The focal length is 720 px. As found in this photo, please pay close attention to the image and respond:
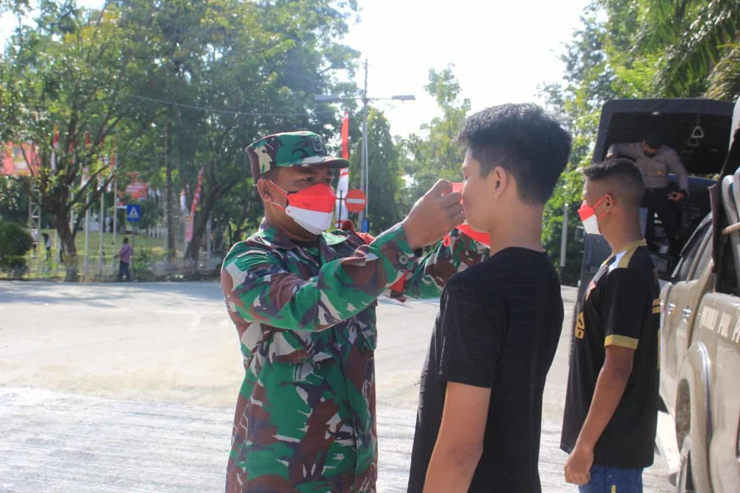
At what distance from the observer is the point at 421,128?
42.2 metres

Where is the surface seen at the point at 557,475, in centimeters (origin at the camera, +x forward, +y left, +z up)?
(491, -127, -155)

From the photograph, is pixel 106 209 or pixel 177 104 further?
pixel 106 209

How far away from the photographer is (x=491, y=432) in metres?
1.71

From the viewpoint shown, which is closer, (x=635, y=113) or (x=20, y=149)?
(x=635, y=113)

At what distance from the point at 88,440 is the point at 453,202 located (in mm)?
4292

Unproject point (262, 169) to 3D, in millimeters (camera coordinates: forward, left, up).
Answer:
(2414, 358, 259)

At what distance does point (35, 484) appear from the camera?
4375 mm

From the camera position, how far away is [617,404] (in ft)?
8.67

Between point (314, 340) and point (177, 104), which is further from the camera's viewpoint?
point (177, 104)

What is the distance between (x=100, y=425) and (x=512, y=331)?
4845mm

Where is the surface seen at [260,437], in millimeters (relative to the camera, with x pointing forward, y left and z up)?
(2182, 331, -577)

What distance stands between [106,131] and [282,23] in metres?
8.77

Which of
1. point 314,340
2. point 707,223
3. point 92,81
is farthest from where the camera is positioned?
point 92,81

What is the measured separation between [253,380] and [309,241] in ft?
1.69

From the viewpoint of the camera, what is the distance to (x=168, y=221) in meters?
30.1

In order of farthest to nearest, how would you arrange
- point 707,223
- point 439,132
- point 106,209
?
point 106,209
point 439,132
point 707,223

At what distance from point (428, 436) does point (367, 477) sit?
63 cm

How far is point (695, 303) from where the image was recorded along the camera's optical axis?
3734 millimetres

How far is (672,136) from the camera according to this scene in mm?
7258

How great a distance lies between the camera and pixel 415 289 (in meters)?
2.58

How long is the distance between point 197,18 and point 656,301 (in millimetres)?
27232

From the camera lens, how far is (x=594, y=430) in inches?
101
